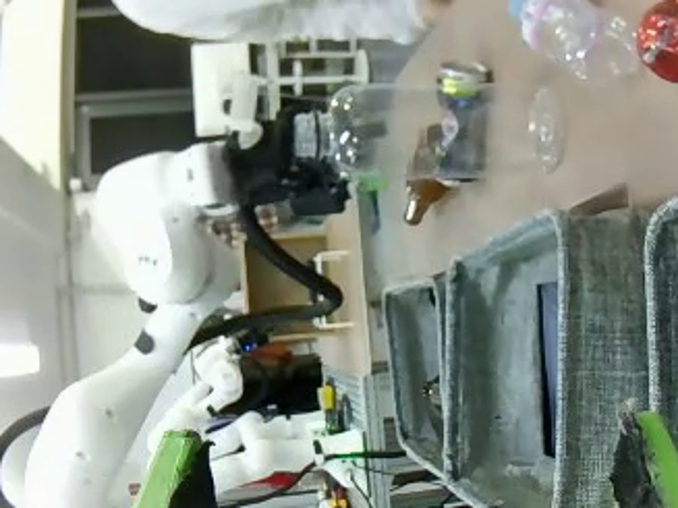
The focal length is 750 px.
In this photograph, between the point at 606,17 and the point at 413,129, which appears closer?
the point at 606,17

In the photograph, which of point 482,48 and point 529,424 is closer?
point 529,424

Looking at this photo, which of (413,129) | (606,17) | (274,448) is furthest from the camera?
(274,448)

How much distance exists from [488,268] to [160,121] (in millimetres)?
5385

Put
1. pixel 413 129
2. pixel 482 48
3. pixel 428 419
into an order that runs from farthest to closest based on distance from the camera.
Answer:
pixel 428 419 > pixel 482 48 > pixel 413 129

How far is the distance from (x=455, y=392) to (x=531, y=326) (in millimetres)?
97

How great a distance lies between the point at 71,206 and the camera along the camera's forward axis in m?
5.688

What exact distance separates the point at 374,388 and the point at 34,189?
3621 millimetres

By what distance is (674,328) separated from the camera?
368mm

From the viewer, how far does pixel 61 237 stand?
219.97 inches

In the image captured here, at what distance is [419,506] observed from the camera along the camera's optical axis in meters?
2.367

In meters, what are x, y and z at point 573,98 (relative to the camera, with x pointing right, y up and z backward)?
(0.198, 0.134, -0.615)

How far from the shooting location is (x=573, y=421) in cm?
43.0

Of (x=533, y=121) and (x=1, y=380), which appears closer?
(x=533, y=121)

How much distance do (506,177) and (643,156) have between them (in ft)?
0.893

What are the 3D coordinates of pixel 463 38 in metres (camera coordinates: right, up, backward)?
(0.148, 0.261, -0.881)

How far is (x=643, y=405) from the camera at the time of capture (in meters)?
0.432

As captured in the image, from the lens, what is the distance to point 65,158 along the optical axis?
5536mm

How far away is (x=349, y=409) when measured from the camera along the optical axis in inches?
100.80

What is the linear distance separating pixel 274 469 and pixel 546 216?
2358mm

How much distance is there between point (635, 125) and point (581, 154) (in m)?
0.093

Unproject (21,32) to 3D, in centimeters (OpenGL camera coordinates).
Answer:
(-243.6, 168.5, -528.0)

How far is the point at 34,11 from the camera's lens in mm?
5293
